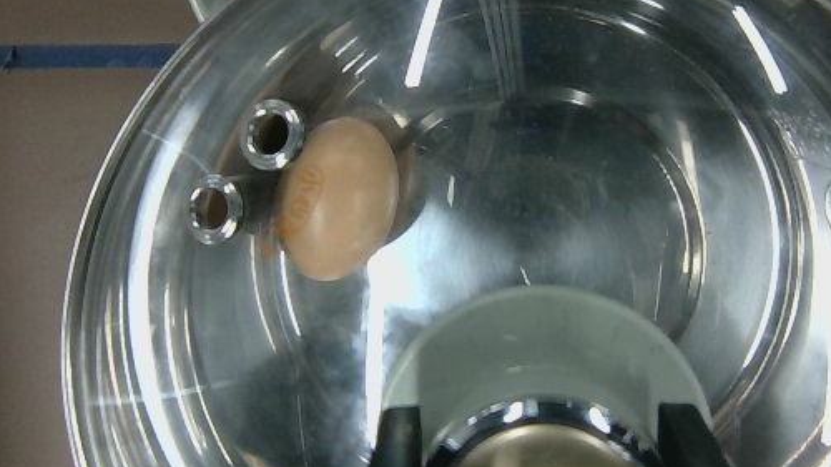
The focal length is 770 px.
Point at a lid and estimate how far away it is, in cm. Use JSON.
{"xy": [634, 102], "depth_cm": 28.3}
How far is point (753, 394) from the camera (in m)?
0.286
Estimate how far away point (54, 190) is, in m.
0.342
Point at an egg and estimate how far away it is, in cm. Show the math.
Position in the image: (338, 198)
Opposite edges: (317, 279), (357, 120)
Size in the image = √((357 − 317)² + (279 − 120)²) = 164 px
True size ≈ 5.7 cm
Distance = focal length × true size / size in the image = 770 × 5.7 / 164 = 26.8 cm
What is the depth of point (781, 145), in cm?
26.1
